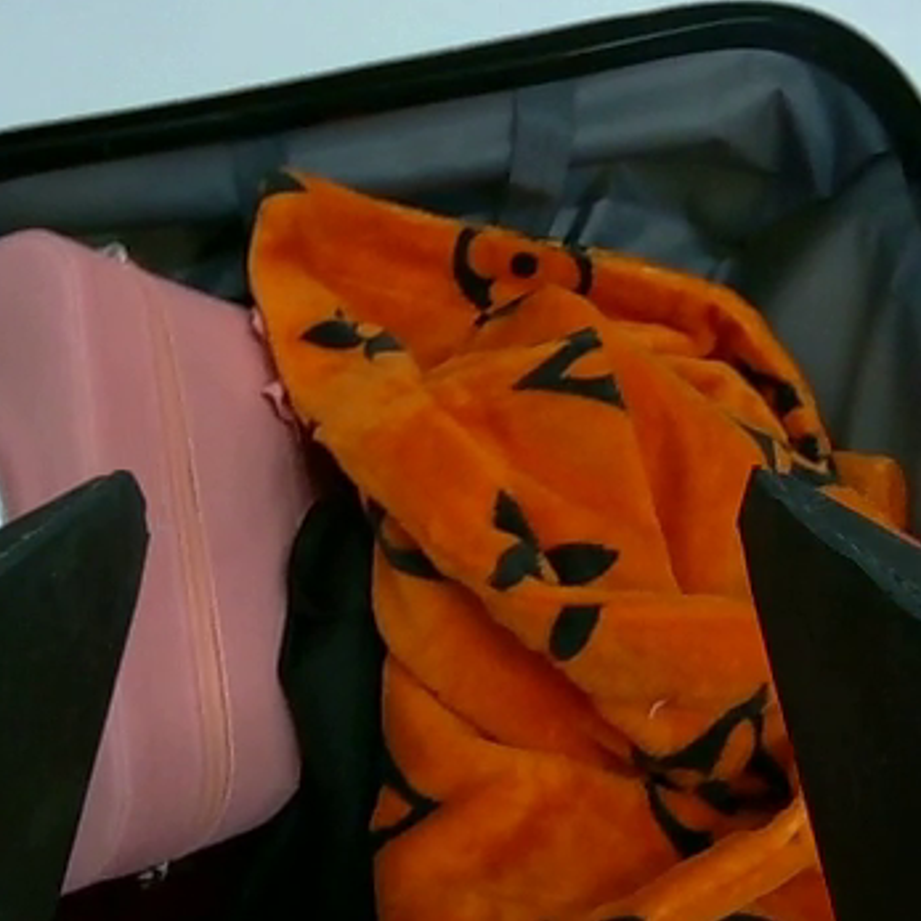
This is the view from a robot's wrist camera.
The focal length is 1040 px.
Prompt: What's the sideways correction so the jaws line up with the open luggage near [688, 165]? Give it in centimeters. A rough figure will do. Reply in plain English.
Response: The side offset from the fingertips to the open luggage near [688, 165] works out to 9 centimeters to the right.

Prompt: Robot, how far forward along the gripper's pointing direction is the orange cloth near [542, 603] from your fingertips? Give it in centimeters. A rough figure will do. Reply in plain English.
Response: Along where the gripper points, the separation between its tips and the orange cloth near [542, 603] is 6 centimeters.

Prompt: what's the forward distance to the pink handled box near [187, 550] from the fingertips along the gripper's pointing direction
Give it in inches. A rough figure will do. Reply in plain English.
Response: Measured along the approach axis, the fingertips are short of the pink handled box near [187, 550] by 3 inches.

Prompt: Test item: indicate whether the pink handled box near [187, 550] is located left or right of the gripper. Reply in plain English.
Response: To center on the pink handled box near [187, 550], the arm must translate left.

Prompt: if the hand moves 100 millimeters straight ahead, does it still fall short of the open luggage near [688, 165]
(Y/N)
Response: Y

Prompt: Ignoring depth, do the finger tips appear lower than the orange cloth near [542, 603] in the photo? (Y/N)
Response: N.

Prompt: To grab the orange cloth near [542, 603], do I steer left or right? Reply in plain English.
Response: With respect to the fingers, the orange cloth near [542, 603] is located on the right.

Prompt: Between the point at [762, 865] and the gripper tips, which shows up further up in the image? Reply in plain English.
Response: The gripper tips are further up in the image.

